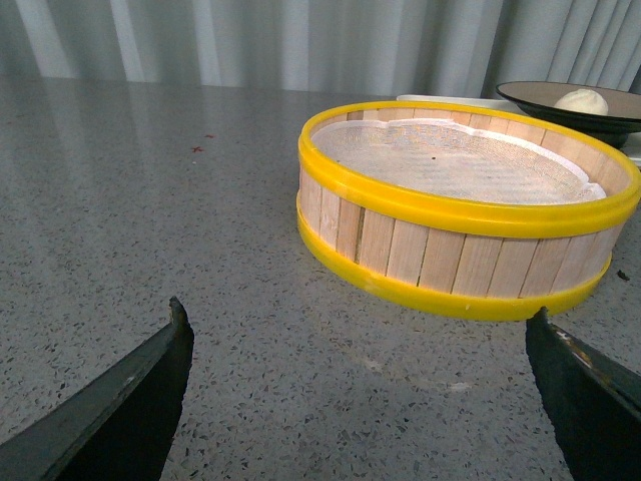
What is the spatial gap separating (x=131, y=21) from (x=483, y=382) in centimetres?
76.1

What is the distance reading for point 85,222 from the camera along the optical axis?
28.9 centimetres

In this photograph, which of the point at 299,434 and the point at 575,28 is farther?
the point at 575,28

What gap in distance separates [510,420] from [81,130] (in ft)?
1.719

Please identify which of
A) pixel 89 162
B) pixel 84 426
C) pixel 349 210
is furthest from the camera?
pixel 89 162

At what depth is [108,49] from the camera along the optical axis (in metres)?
0.716

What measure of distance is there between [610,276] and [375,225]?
17.3 centimetres

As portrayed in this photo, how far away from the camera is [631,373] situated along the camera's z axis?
77mm

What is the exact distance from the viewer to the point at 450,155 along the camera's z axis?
1.171 ft

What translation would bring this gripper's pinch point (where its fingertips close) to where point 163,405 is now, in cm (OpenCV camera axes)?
(-4.2, 1.2, -1.8)

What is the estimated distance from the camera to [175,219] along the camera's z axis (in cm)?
29.9

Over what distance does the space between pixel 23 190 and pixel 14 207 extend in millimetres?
33

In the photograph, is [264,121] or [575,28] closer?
[264,121]

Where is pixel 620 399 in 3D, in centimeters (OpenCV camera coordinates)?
(5.4, 2.8, 7.2)

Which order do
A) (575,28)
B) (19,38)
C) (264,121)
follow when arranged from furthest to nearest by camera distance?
1. (19,38)
2. (575,28)
3. (264,121)

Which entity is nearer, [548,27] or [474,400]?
[474,400]

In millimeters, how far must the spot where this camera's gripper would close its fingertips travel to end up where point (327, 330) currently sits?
106

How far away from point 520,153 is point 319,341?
0.257m

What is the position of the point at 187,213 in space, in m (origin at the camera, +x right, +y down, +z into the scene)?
(-0.102, -0.025, 0.307)

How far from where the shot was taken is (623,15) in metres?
0.634

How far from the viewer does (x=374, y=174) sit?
30.7 centimetres

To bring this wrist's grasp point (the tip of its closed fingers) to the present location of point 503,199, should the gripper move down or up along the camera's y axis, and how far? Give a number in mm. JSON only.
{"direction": "up", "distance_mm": 54}

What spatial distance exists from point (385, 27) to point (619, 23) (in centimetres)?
37.4

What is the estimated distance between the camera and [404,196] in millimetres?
196

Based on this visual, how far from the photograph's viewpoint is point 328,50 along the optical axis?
70.7 cm

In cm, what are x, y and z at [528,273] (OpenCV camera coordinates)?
(10.6, 1.3, 20.3)

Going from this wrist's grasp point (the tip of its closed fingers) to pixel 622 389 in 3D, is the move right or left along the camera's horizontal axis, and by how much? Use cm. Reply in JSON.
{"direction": "right", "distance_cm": 4.7}
